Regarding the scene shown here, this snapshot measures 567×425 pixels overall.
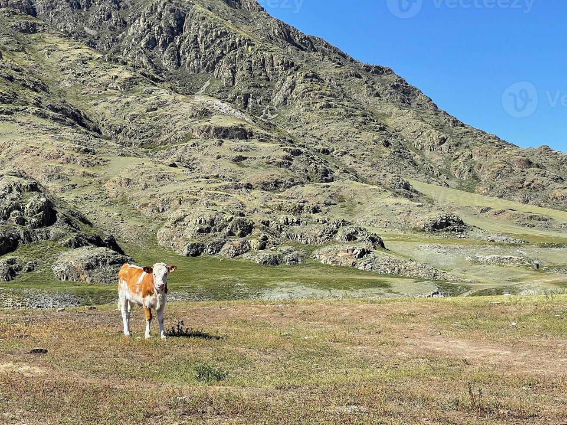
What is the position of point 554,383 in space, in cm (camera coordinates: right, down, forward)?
(1041, 655, 1560)

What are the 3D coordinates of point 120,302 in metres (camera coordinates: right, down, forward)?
(-9.35, 5.18, 23.38)

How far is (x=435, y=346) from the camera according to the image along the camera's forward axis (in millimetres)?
22719

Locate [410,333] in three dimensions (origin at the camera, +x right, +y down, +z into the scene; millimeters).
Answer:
(8233, 7825, 26328)

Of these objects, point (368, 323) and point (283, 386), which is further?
point (368, 323)

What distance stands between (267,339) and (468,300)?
2475cm

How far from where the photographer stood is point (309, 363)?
18781 mm

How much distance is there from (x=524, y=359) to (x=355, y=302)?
67.9 ft

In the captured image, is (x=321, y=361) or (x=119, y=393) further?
(x=321, y=361)

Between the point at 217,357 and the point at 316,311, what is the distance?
17.8 meters

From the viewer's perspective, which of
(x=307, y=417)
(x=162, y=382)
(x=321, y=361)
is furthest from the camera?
(x=321, y=361)

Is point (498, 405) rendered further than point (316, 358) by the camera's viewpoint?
No

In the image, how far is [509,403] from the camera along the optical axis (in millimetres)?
13023

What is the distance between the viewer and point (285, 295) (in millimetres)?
73625

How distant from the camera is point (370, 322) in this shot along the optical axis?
1176 inches

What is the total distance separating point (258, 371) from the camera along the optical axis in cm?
1703

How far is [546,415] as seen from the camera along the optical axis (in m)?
12.1

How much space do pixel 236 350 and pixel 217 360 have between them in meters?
2.29

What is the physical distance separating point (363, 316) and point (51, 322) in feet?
73.2

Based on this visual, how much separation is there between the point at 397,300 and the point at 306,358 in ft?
78.4

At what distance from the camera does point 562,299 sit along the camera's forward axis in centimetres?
3716

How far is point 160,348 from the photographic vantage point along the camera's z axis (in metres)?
20.0

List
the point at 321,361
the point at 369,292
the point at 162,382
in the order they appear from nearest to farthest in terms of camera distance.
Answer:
the point at 162,382 < the point at 321,361 < the point at 369,292
